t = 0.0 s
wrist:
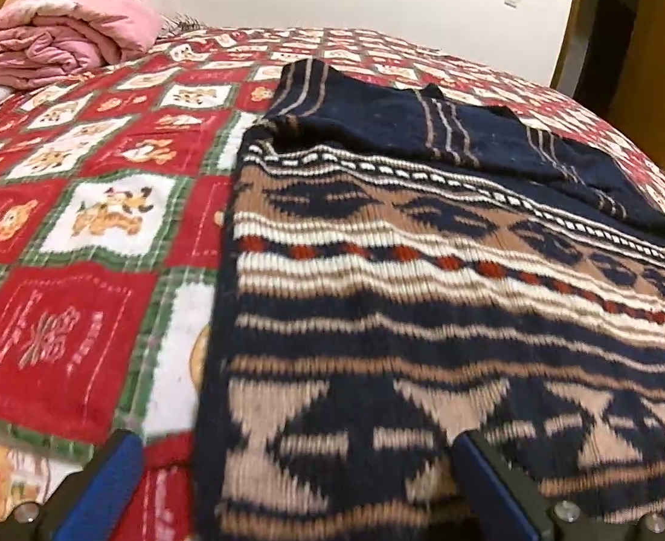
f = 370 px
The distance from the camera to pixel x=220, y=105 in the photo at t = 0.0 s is 36 centimetres.
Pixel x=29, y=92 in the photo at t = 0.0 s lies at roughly 47 centimetres from the camera.
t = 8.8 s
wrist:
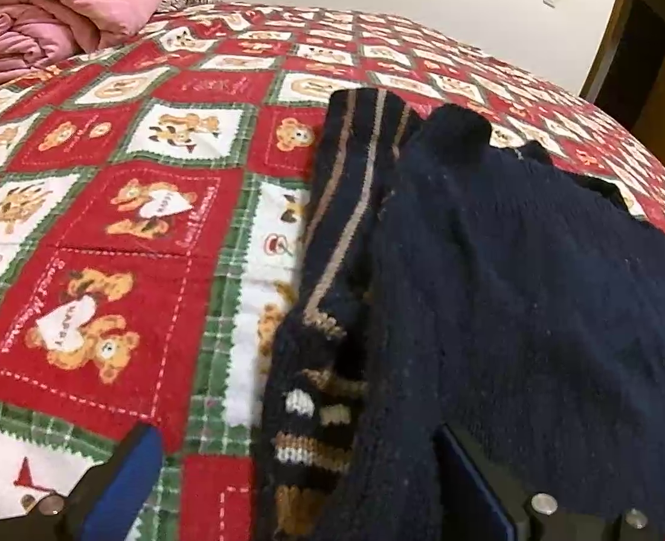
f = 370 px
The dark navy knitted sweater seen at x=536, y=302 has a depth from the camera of 15 centimetres.
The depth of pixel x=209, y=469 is 9 centimetres.
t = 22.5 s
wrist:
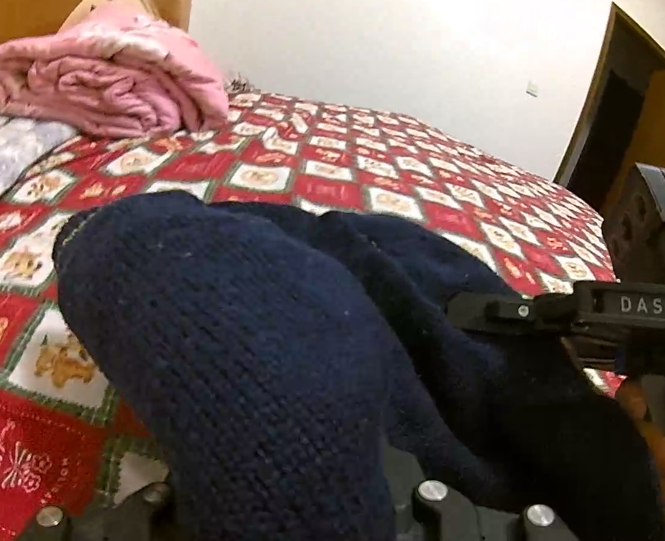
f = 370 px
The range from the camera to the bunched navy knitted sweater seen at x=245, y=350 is 7 centimetres.
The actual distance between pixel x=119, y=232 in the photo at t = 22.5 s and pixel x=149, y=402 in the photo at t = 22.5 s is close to 5 centimetres.
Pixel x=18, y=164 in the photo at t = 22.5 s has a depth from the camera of 36 centimetres.
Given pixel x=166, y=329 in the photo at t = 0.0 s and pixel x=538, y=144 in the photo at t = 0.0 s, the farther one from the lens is pixel x=538, y=144 in the photo at t = 0.0 s.
